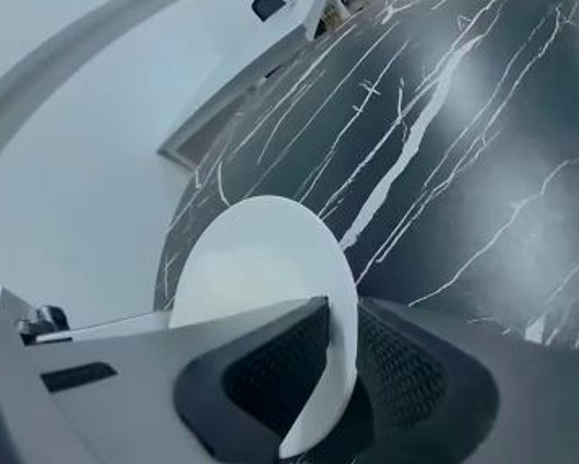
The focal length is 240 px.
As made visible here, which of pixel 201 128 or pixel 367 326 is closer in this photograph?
pixel 367 326

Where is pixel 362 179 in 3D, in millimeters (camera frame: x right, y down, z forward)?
(64, -46, 207)

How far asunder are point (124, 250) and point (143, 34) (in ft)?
4.064

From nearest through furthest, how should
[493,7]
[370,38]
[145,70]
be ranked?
[493,7], [370,38], [145,70]

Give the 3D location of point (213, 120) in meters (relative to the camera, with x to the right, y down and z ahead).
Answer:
(-0.519, -0.694, 1.489)

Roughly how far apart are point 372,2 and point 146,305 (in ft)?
11.870

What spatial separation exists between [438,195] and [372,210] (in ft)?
0.177

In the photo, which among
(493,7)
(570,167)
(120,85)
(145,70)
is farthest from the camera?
(145,70)

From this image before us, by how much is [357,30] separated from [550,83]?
390 millimetres

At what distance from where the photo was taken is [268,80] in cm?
55.4

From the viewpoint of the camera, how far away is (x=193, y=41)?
1.391 metres

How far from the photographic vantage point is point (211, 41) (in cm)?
150.3

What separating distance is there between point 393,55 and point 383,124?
135 millimetres

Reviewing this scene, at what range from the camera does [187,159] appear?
1.257 meters

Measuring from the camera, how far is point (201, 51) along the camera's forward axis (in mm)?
1440

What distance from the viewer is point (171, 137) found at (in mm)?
1087

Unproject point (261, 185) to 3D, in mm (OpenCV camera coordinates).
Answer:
(-38, -60, 327)

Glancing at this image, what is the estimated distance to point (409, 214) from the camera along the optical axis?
162mm

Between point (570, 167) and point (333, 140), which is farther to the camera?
point (333, 140)

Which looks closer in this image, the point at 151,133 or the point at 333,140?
the point at 333,140

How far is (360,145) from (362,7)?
3381 millimetres

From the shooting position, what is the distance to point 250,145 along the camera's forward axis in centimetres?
42.2

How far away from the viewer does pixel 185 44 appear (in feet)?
4.408
